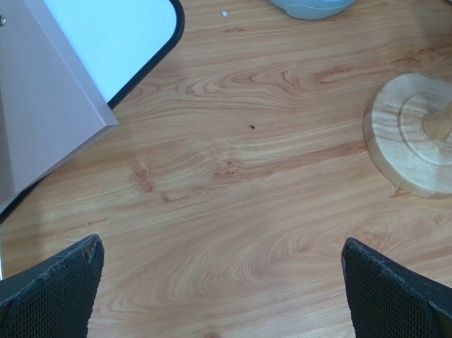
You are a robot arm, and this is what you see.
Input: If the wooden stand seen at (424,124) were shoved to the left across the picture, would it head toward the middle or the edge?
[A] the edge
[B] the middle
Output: B
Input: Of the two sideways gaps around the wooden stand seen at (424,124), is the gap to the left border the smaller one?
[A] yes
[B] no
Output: B
